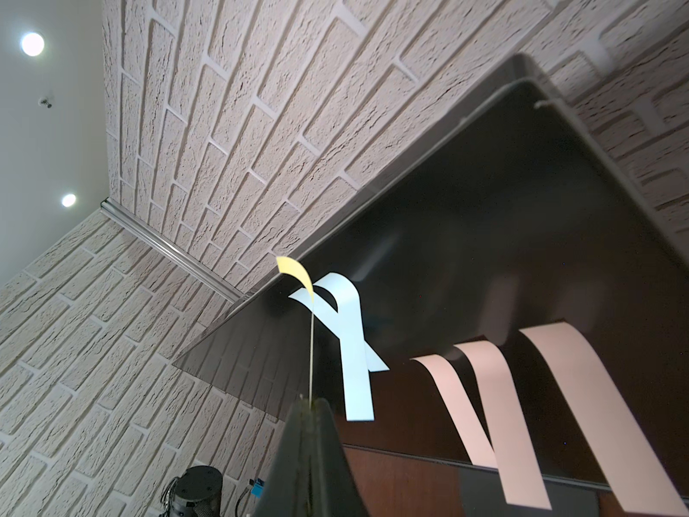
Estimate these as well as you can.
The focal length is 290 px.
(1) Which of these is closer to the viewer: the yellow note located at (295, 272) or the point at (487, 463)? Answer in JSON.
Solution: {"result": "yellow note located at (295, 272)"}
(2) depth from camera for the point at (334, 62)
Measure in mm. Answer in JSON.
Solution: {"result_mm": 390}
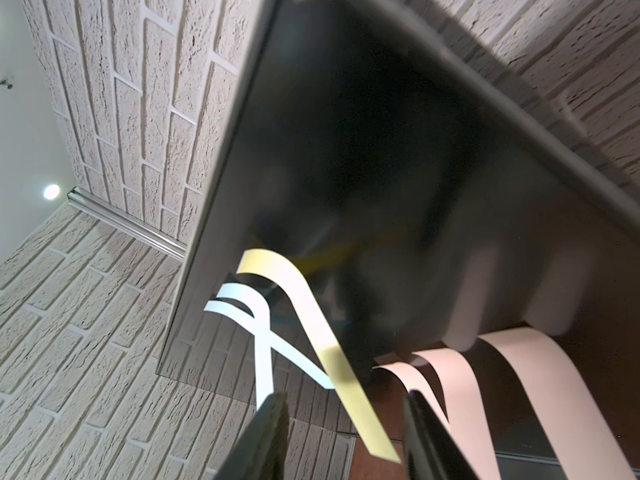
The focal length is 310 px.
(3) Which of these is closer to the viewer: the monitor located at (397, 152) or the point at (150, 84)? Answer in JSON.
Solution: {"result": "monitor located at (397, 152)"}
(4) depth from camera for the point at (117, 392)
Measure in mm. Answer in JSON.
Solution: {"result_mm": 775}
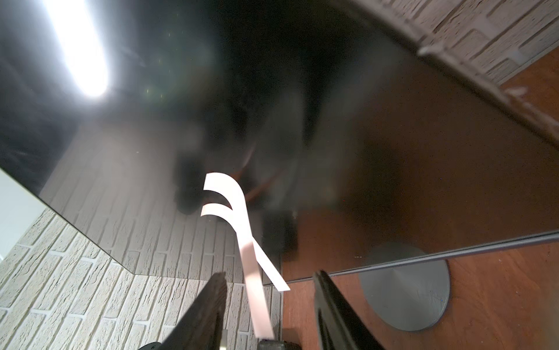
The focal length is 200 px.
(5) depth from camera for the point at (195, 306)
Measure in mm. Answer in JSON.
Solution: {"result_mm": 72}
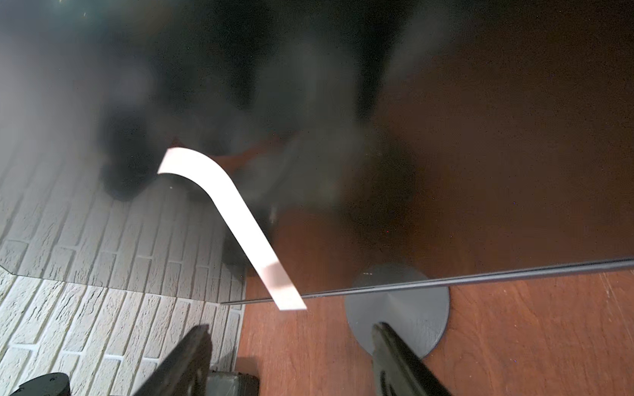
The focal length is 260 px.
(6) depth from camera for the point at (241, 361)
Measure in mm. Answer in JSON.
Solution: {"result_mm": 740}
